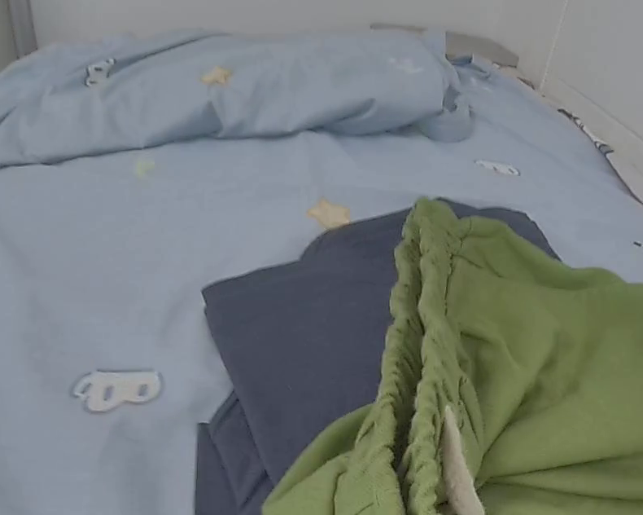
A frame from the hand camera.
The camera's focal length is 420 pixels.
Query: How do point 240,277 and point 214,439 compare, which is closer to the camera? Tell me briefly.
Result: Pretty sure it's point 214,439.
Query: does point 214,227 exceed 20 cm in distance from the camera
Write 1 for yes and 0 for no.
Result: 1
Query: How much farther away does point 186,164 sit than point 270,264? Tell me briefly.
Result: Point 186,164 is 14 cm farther back.
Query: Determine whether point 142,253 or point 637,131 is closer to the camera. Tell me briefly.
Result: Point 142,253 is closer to the camera.
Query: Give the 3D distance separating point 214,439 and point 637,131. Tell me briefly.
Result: Around 67 cm.
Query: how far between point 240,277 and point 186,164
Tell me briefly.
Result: I get 21 cm.
